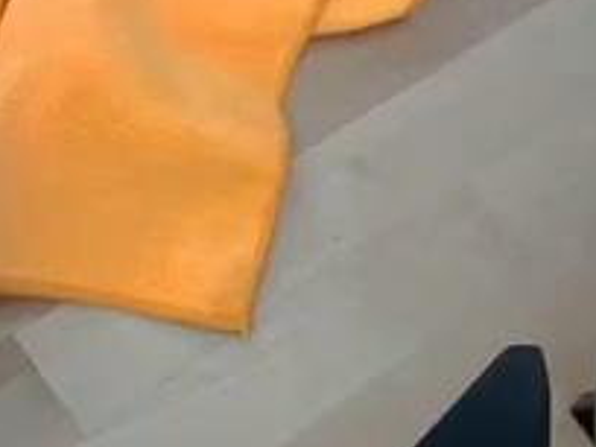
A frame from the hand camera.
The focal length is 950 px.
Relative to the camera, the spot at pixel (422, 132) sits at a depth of 42.0 cm.
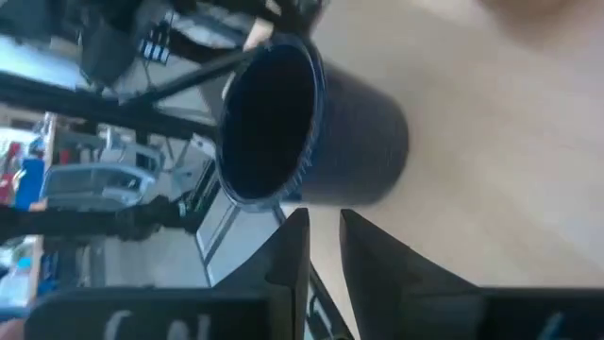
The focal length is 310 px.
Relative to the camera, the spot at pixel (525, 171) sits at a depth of 14.3 cm.
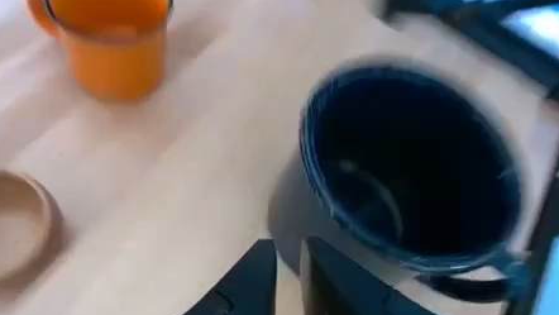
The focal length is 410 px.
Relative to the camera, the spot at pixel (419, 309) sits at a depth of 6.9 cm.
